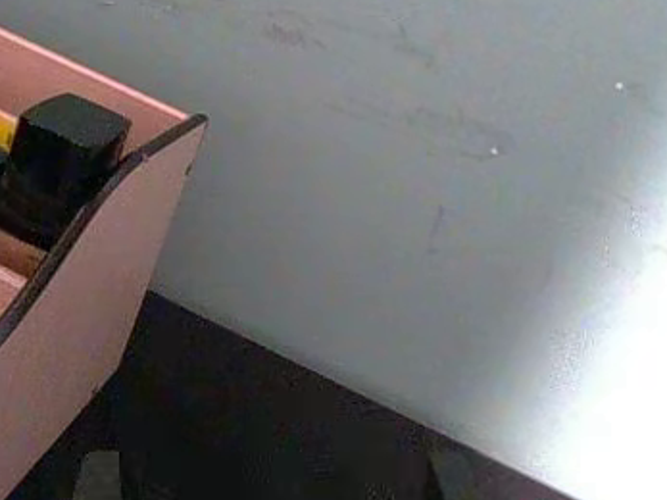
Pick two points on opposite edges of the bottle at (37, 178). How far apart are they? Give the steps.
Physical span ≈ 2.7 cm
Edges: (7, 165), (88, 201)
Apparent span = sqrt((88 - 7)^2 + (201 - 165)^2) = 89 px
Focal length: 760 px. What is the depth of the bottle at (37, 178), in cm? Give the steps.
Distance = focal length * physical span / apparent span = 760 * 2.7 / 89 = 23.1 cm
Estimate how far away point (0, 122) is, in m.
0.280
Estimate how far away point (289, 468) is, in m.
0.356
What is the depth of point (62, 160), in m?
0.232
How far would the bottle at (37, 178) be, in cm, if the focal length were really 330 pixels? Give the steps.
Distance = focal length * physical span / apparent span = 330 * 2.7 / 89 = 10.0 cm
